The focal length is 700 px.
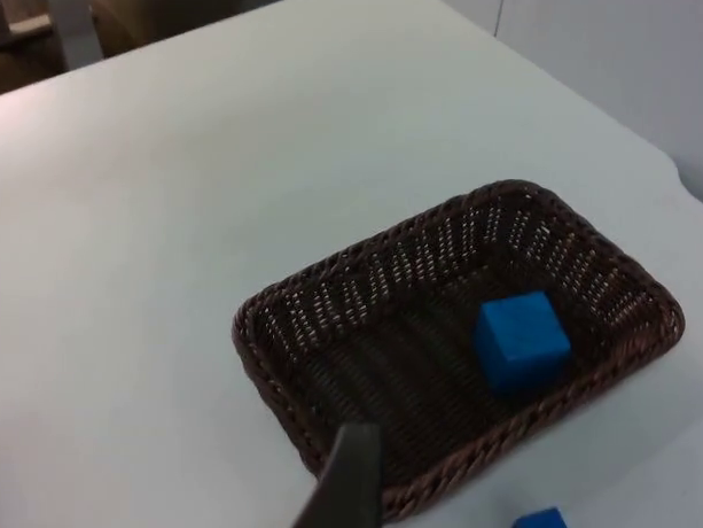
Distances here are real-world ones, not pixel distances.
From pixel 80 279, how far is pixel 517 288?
0.372 metres

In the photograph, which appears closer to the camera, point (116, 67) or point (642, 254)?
point (642, 254)

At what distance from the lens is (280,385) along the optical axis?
0.460m

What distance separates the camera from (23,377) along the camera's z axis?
536 mm

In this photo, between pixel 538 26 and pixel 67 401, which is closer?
pixel 67 401

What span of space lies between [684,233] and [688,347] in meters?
0.130

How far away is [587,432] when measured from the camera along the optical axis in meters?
0.518

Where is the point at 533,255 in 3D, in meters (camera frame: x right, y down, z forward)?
(0.155, -0.007, 0.597)

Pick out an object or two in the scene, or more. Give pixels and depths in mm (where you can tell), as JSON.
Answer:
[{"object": "cube", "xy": [521, 339], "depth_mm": 488}, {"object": "small blue block", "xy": [543, 522]}, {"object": "basket", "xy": [284, 382]}]

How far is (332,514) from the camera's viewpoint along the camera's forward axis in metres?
0.084

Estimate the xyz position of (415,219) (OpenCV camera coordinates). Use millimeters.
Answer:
(51, -35, 557)

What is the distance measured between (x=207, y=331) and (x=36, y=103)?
14.28 inches

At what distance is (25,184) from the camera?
0.673m

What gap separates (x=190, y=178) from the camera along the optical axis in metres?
0.685

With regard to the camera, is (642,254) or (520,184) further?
(642,254)

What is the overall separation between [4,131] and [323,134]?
326mm

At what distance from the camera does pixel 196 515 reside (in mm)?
470

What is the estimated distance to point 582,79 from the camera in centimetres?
77.1
